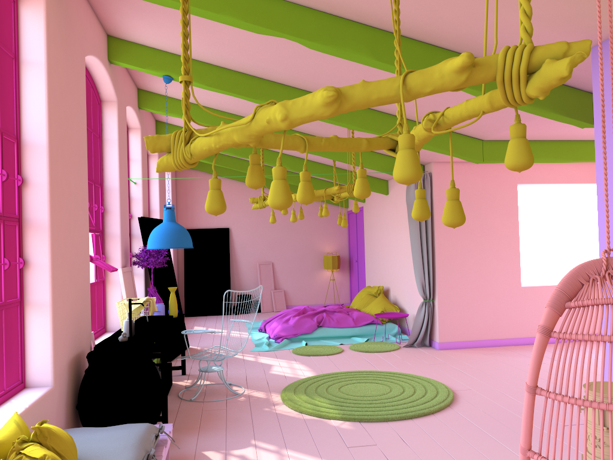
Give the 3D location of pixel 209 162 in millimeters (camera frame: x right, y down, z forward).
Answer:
(-2172, -1651, 11926)

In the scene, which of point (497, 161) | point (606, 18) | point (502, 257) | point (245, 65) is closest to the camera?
point (606, 18)

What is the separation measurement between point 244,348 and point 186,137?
6.68m

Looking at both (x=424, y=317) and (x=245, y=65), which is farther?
(x=424, y=317)

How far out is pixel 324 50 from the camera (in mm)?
4366

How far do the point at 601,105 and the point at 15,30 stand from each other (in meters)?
3.87

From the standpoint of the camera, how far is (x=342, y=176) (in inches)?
413

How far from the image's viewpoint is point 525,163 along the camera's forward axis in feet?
6.26

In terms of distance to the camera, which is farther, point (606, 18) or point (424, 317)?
point (424, 317)

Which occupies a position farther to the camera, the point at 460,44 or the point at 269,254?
the point at 269,254

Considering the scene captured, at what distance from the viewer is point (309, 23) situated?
4271mm

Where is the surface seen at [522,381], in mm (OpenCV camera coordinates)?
(2549, 1720, 6271)

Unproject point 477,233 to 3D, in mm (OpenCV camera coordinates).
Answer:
(2700, -45, 8388)

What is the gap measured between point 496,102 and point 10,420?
3004mm

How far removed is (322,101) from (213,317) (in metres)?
11.6

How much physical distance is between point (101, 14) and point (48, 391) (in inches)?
148

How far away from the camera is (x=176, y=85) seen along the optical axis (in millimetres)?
7360

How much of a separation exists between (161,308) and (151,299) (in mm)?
734

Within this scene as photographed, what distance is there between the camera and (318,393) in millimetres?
5868

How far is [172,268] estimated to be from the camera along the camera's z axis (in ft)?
29.7

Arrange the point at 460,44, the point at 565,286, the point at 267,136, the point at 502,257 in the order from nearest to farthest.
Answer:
the point at 565,286, the point at 267,136, the point at 460,44, the point at 502,257

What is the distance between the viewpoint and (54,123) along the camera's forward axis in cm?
406

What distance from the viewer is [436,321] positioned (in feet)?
27.4
